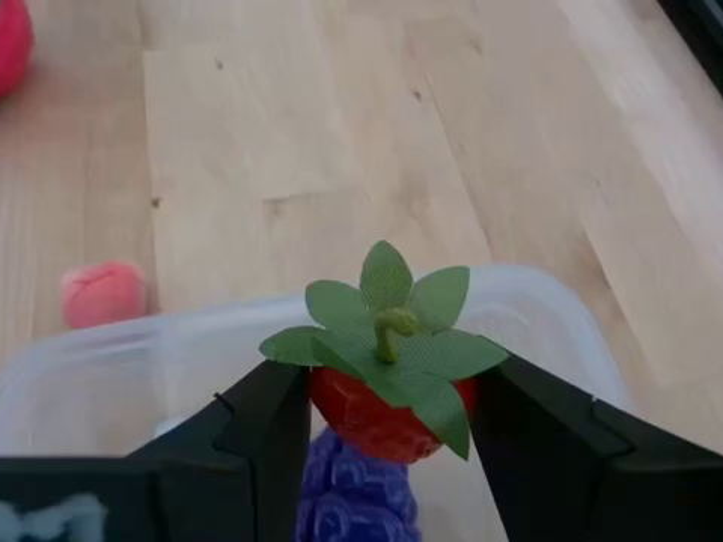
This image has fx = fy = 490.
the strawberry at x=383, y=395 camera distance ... 8 cm
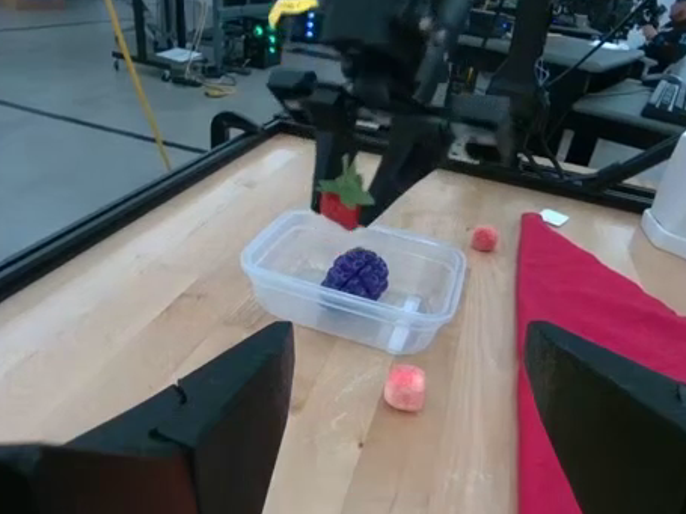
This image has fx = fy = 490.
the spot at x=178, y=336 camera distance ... 37 cm
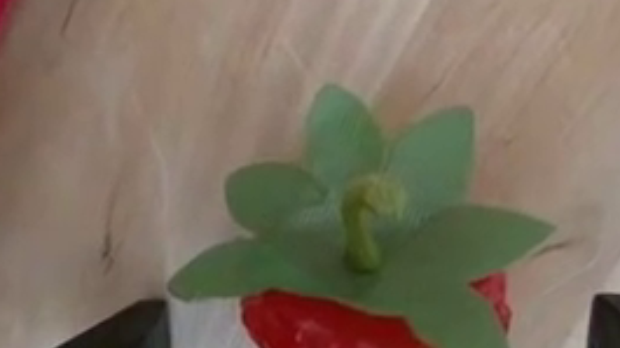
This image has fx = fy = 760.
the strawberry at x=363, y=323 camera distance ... 8 cm
